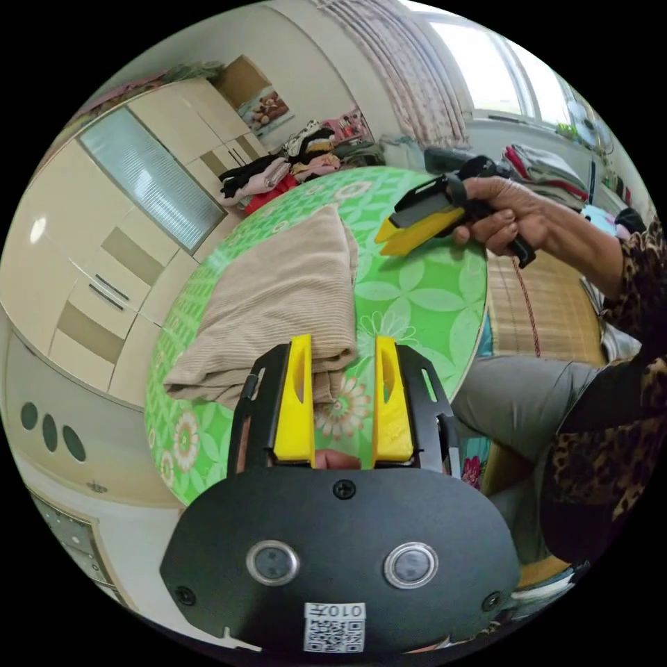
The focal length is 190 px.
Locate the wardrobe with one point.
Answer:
[90,229]

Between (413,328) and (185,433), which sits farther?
(185,433)

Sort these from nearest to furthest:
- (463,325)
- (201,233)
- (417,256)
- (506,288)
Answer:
(463,325) → (417,256) → (506,288) → (201,233)

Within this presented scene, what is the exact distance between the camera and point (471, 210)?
0.18 metres

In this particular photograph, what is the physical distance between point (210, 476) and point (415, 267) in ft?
1.47

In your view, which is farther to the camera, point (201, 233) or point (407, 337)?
point (201, 233)

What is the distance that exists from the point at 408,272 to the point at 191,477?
1.658 feet

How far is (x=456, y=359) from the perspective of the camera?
0.564 feet

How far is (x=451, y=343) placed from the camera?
181 millimetres

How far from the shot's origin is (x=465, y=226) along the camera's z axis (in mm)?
203

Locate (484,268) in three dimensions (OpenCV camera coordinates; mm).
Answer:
(189, -92, 199)

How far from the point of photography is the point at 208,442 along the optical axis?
26.4 centimetres

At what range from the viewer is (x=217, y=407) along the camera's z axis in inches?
11.34

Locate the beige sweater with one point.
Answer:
(277, 299)

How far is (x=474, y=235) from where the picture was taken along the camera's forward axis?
0.20 m

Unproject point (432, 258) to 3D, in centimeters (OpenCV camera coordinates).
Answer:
(13.2, -11.2, 23.9)

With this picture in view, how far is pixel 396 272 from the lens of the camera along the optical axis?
0.827ft

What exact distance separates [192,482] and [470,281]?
547 millimetres

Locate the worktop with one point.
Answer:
[417,292]

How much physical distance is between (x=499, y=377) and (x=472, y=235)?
12.49 inches
